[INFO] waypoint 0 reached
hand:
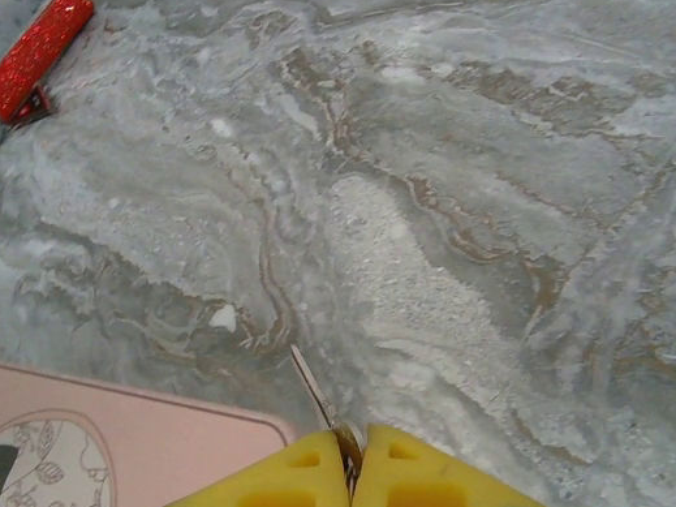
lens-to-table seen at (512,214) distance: 0.295 meters
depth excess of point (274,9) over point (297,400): 0.196 meters
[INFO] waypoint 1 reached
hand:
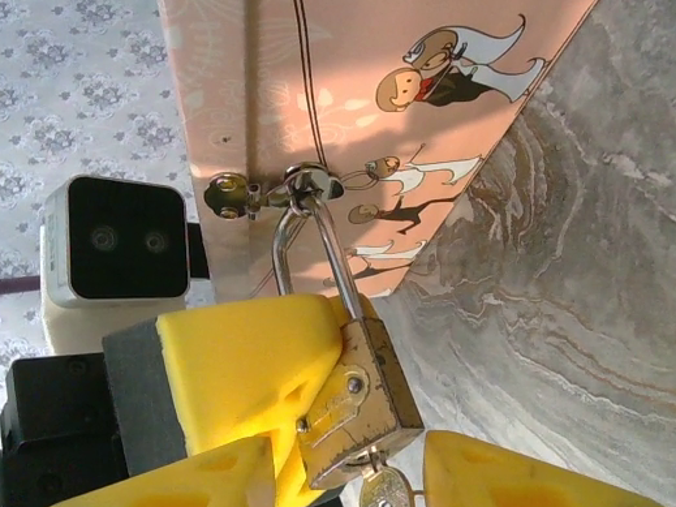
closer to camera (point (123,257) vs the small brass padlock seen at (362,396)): the small brass padlock seen at (362,396)
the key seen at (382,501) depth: 0.094 meters
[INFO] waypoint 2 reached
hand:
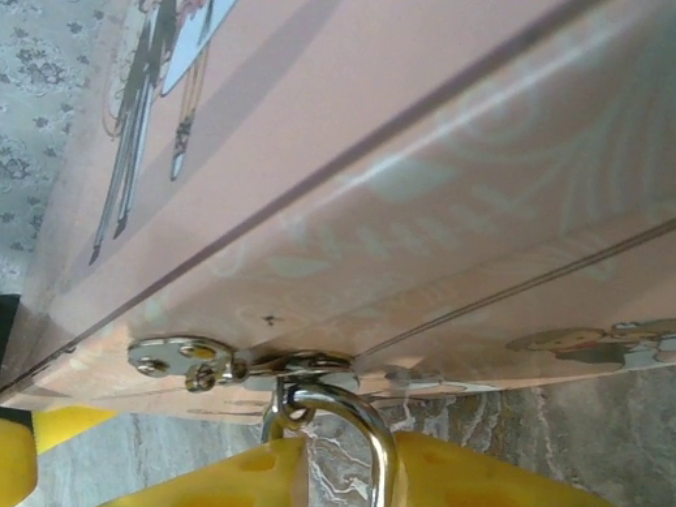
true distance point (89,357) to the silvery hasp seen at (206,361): 0.026 meters
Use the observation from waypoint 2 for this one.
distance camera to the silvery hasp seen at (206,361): 0.079 meters
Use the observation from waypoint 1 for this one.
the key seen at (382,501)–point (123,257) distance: 0.114 meters
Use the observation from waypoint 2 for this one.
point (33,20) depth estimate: 0.557 meters
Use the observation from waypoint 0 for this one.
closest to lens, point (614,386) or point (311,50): point (614,386)
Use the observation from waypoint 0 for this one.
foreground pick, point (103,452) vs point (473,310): point (103,452)
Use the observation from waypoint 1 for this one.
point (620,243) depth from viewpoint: 0.103 meters
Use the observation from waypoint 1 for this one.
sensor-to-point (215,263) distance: 0.161 meters
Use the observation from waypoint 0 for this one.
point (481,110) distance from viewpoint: 0.339 meters
